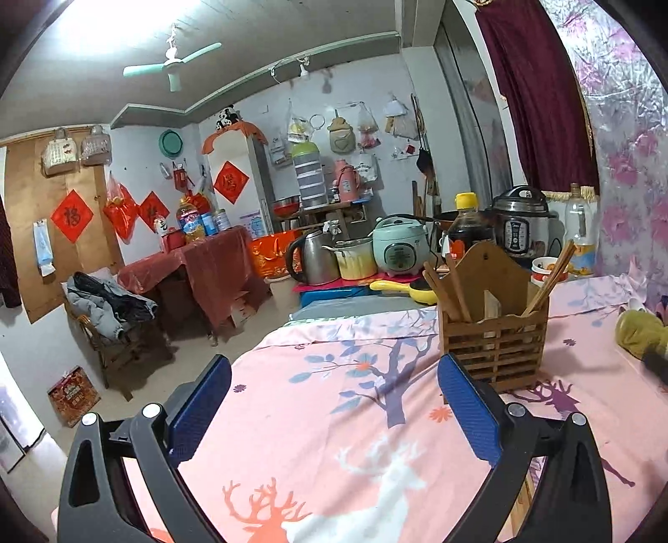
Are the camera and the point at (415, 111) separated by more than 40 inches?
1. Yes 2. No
1.
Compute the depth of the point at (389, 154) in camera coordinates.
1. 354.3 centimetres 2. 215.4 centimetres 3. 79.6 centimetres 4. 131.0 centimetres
2.
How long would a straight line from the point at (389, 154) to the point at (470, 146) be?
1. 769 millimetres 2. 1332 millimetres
1.
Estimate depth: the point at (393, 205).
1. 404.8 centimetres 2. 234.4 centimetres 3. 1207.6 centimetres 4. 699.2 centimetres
2.
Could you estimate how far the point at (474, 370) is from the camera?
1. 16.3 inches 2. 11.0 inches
2.
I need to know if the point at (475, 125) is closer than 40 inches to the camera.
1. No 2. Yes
1.
